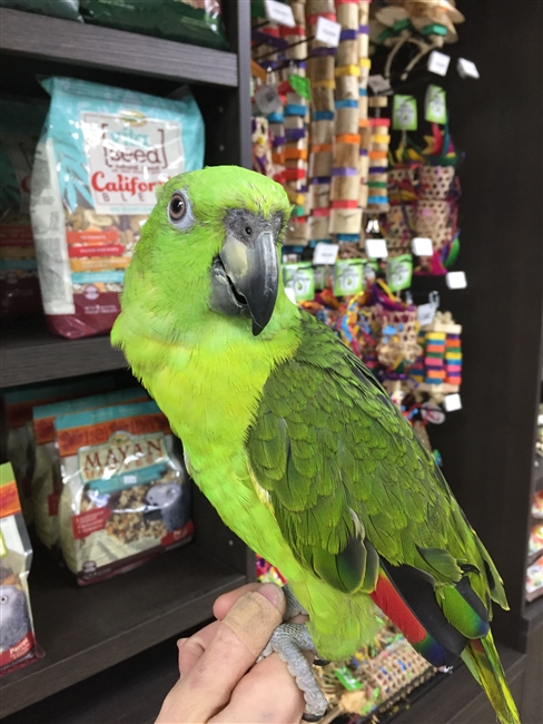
**Question:** From end to end, how long is the bird treat package located at (100, 192)? Report lengths in centimeters. Round it.
**Answer:** My estimate is 27 cm.

**Question:** At what distance from the camera does the bird treat package located at (100, 192) appear? Report lengths in centimeters. Round it.
**Answer:** I'd say 76 cm.

